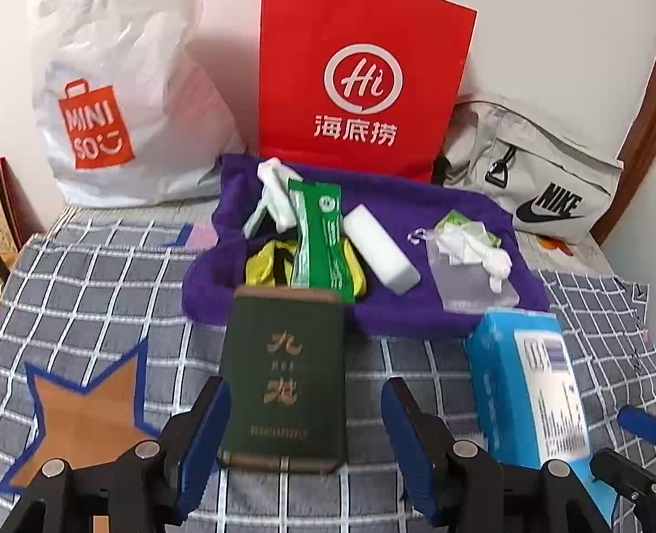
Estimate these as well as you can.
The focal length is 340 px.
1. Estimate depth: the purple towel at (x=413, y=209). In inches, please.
16.6 inches
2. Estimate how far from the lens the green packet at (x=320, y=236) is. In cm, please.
29.8 centimetres
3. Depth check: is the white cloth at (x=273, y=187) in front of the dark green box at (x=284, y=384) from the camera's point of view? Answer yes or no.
no
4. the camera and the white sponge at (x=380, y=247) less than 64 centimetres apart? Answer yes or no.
yes
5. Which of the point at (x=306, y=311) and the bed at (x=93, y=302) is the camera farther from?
the bed at (x=93, y=302)
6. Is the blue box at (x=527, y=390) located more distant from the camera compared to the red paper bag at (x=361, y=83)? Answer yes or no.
no
